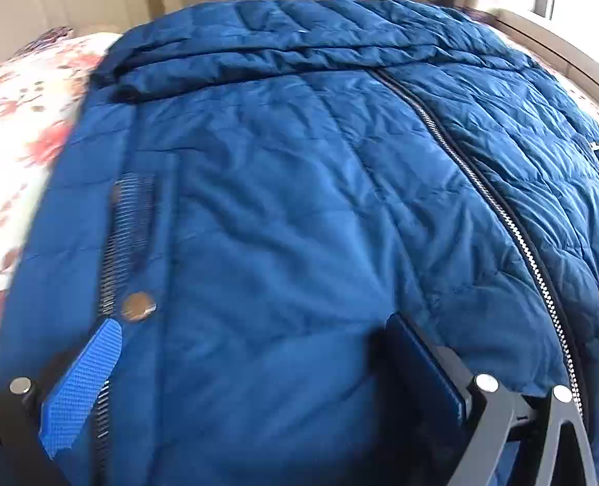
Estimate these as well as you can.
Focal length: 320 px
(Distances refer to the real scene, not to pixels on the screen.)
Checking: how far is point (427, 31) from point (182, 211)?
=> 28.6 centimetres
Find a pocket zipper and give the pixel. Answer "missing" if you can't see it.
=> (130, 230)
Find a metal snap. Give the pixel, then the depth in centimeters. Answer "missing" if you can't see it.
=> (139, 306), 11.1 centimetres
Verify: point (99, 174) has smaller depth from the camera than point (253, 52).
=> Yes
